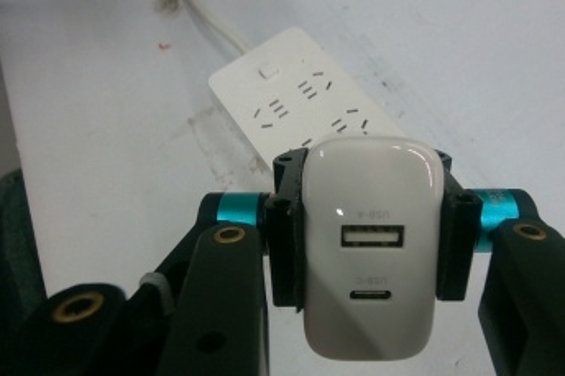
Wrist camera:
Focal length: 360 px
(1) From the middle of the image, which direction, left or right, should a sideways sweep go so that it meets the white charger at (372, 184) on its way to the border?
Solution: right
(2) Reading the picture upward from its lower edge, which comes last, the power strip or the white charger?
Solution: the power strip
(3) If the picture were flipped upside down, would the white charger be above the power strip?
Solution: yes
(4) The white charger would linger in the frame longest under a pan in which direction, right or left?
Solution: right
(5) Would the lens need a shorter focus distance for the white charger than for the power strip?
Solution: yes
